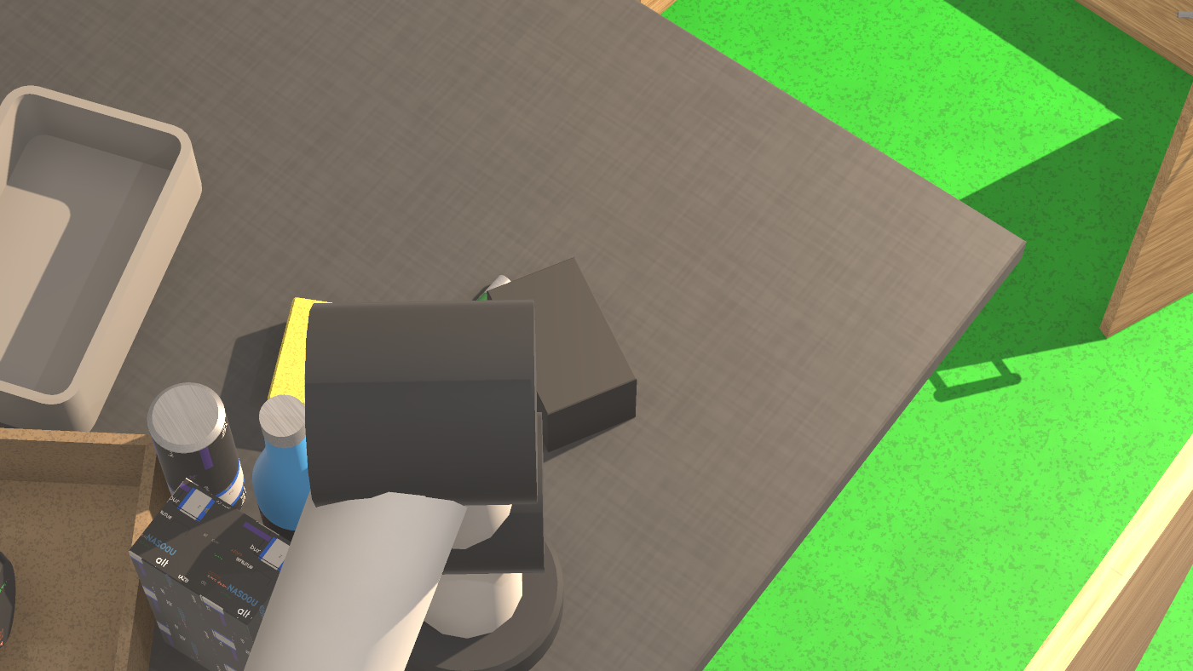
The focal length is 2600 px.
1. From the camera's point of view, is point x=788, y=192 or point x=256, y=472 farther away?
point x=788, y=192
2. From the camera's point of view, is the bin at x=81, y=247 or the box at x=208, y=576 farther away?
the bin
3. From the camera's point of view, is point x=933, y=512 or point x=547, y=550 farther away?
point x=933, y=512
4. From the camera's point of view, is point x=68, y=397 or point x=477, y=445 farther away?
point x=68, y=397
5. The can at x=196, y=442 closer than 2.4 metres to the lens? (Y/N)
Y
6. In the actual world, the can at x=196, y=442 is how far from the bin at x=81, y=247?
0.3 metres
